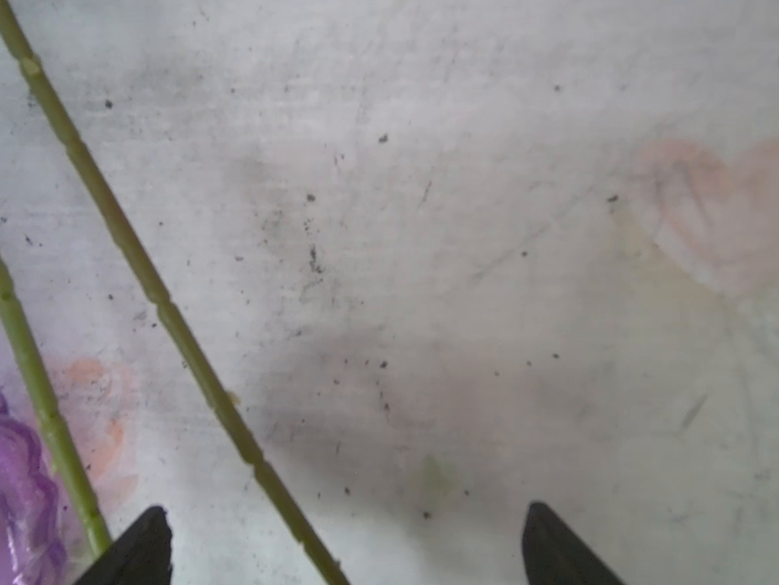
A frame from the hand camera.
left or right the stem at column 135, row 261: Left.
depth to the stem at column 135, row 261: 132mm.
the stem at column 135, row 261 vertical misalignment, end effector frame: 31mm up.
